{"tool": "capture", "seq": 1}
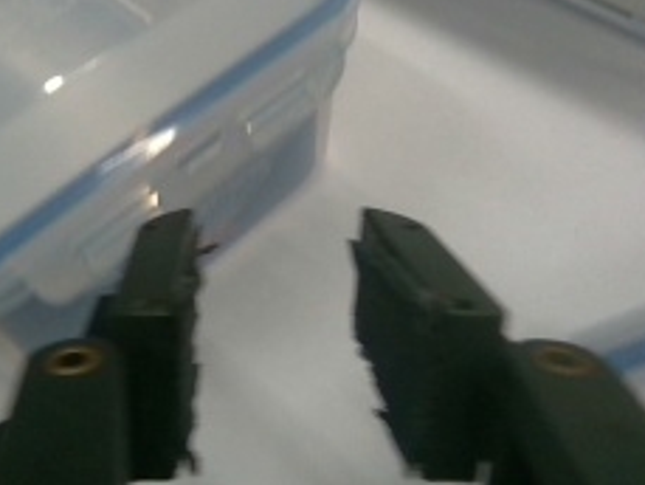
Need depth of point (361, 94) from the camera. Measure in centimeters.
21.3
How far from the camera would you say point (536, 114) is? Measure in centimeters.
21.1
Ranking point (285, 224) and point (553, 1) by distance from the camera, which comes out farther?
point (553, 1)
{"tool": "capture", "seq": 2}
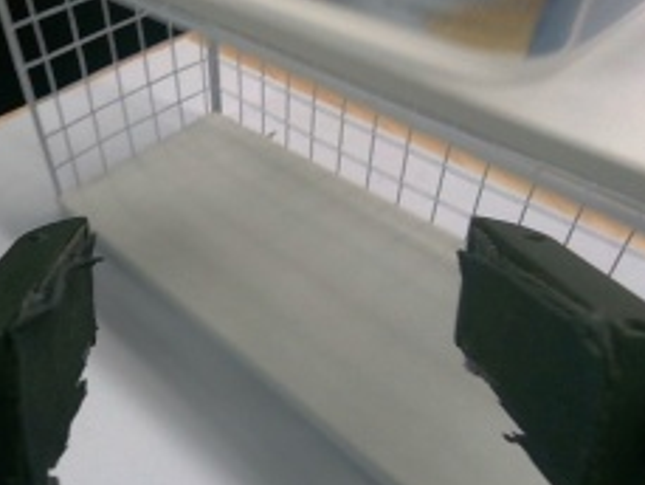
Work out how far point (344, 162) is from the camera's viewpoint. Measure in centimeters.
46.5
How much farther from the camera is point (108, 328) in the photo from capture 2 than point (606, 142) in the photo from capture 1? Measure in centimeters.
14.3
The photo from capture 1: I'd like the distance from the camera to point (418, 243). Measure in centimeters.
9.3
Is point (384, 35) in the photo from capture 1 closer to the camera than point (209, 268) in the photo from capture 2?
yes
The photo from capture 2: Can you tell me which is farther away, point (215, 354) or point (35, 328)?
point (215, 354)
